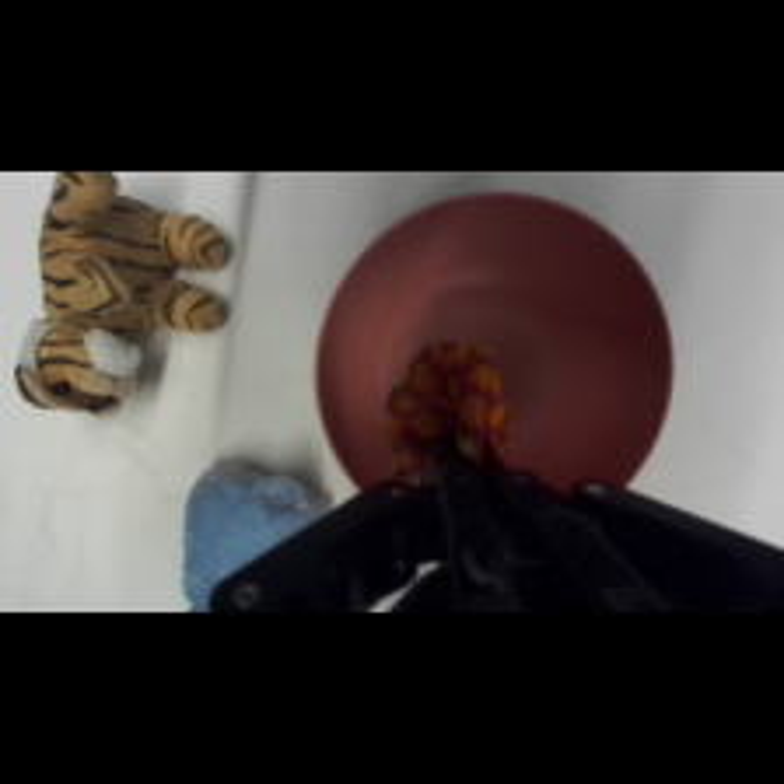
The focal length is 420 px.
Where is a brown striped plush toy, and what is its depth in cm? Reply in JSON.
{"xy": [110, 264], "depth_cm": 20.3}
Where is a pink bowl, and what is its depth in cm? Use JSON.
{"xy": [575, 330], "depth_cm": 23.9}
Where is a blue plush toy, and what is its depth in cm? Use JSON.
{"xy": [236, 516], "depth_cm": 22.5}
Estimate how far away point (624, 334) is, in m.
0.216
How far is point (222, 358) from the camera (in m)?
0.272
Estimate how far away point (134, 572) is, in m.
0.288
